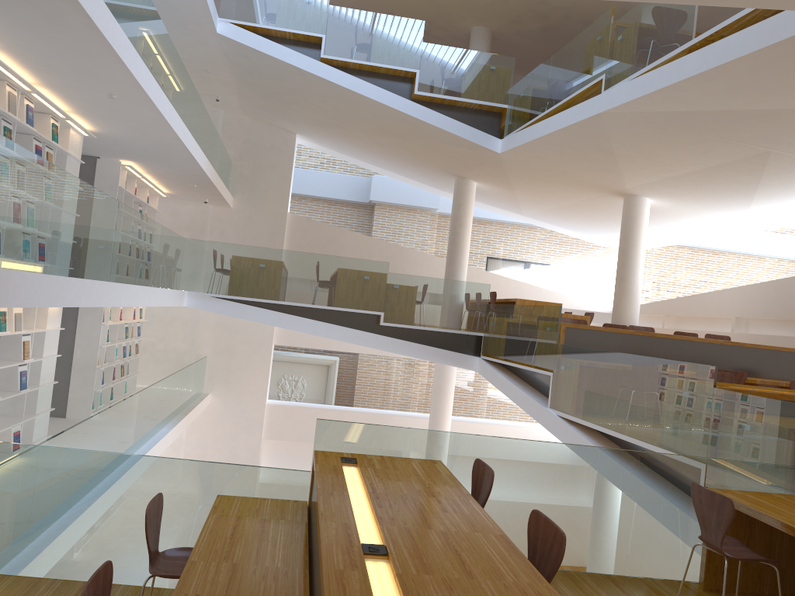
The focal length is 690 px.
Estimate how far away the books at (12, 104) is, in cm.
647.6
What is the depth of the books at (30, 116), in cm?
689.3
